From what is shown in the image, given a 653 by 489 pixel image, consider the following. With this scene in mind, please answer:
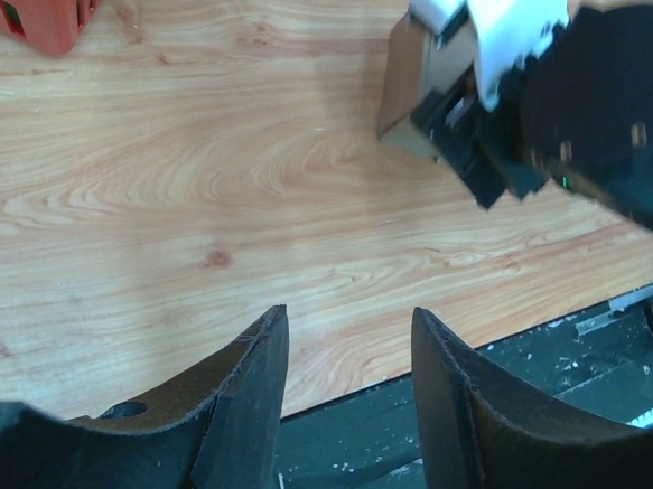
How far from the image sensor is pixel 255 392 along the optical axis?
9.3 centimetres

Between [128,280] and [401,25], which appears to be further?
[401,25]

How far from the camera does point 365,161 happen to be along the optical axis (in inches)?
15.15

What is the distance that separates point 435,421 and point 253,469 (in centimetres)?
3.9

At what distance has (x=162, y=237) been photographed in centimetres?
32.0

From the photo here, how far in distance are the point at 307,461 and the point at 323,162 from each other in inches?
8.49

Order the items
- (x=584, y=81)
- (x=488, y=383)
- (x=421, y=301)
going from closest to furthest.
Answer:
(x=488, y=383)
(x=584, y=81)
(x=421, y=301)

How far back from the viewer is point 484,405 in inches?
2.91

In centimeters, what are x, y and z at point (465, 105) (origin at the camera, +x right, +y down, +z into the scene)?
(7.3, -7.3, 25.1)

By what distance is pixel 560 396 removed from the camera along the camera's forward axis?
0.415 metres

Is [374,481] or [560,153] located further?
[374,481]

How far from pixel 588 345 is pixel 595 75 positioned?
0.357 metres

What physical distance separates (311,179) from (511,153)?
15.1 centimetres

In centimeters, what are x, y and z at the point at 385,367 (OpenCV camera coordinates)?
(4.5, 9.4, 36.4)

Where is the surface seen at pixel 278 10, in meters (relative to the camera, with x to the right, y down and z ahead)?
(-0.036, -0.179, 0.376)

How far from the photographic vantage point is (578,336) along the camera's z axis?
17.31 inches

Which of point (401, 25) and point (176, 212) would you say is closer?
point (176, 212)

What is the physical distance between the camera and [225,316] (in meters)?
0.326

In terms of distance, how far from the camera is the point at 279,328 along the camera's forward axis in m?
0.125

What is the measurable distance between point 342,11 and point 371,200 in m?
0.158

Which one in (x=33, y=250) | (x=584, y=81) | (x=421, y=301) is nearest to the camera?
(x=584, y=81)

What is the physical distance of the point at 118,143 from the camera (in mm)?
319

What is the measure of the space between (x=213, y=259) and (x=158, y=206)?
49 millimetres
